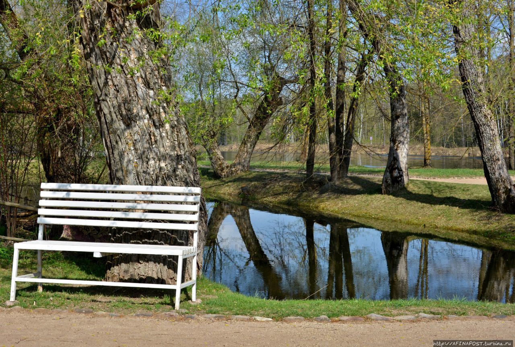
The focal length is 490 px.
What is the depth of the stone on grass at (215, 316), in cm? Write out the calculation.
Edge pixels: (201, 316), (225, 317)
Actual span ≈ 25.2 cm
Apparent span = √((225 − 201)² + (317 − 316)²) = 24 px
Distance = focal length × actual span / apparent span = 490 × 25.2 / 24 = 514.5 cm
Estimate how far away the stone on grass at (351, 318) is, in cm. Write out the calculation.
Edge pixels: (338, 319), (364, 319)
Actual span ≈ 26.6 cm
Apparent span = 364 − 338 = 26 px
Distance = focal length × actual span / apparent span = 490 × 26.6 / 26 = 501.3 cm
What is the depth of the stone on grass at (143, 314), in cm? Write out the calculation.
Edge pixels: (133, 315), (152, 314)
Actual span ≈ 19.5 cm
Apparent span = √((152 − 133)² + (315 − 314)²) = 19 px
Distance = focal length × actual span / apparent span = 490 × 19.5 / 19 = 502.9 cm
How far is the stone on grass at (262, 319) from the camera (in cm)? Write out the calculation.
Edge pixels: (253, 318), (272, 320)
Actual span ≈ 19.8 cm
Apparent span = √((272 − 253)² + (320 − 318)²) = 19 px
Distance = focal length × actual span / apparent span = 490 × 19.8 / 19 = 510.6 cm
